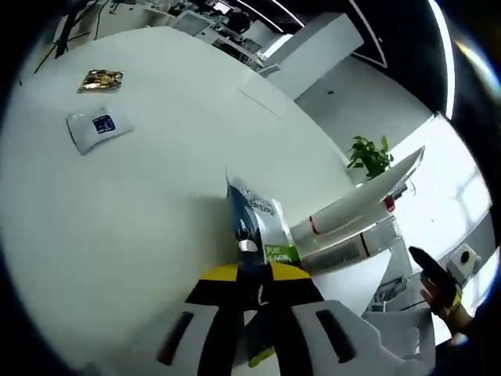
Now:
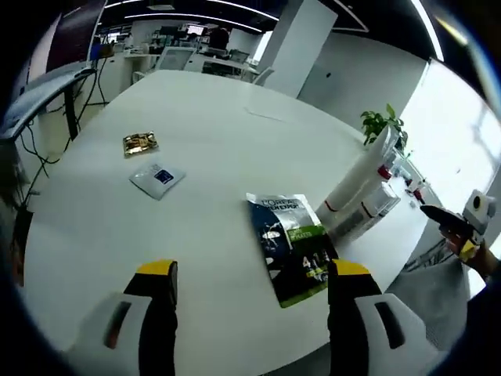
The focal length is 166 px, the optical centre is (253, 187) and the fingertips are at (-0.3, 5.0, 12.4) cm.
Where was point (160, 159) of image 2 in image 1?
[112, 103]
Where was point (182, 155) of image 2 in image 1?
[141, 106]
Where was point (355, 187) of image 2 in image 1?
[352, 213]
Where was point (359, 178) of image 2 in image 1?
[364, 205]
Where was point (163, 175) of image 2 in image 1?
[103, 122]
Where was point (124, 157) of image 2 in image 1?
[77, 91]
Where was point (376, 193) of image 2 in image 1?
[381, 230]
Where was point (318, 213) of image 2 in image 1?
[294, 230]
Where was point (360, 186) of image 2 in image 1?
[361, 214]
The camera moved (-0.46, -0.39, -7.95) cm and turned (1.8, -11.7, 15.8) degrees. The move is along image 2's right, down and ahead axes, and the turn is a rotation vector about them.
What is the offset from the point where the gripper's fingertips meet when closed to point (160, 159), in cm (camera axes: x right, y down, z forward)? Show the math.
Match in image 1: (112, 103)
Lens distortion: too large to triangulate
Depth by eye ≈ 23.1 cm
Right of the camera ≈ -14.8 cm
Down from the camera ≈ -4.4 cm
Offset = (right, down, depth) − fingertips = (-14.8, -4.4, 23.1) − (-0.3, 5.0, 12.4) = (-14.5, -9.4, 10.7) cm
Between the fingers? no
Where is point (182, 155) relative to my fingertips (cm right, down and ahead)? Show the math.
Match in image 1: (141, 106)
Lens distortion: too large to triangulate
Depth by eye ≈ 25.5 cm
Right of the camera ≈ -11.8 cm
Down from the camera ≈ -5.4 cm
Offset = (right, down, depth) − fingertips = (-11.8, -5.4, 25.5) − (-0.3, 5.0, 12.4) = (-11.5, -10.4, 13.1) cm
Between the fingers? no
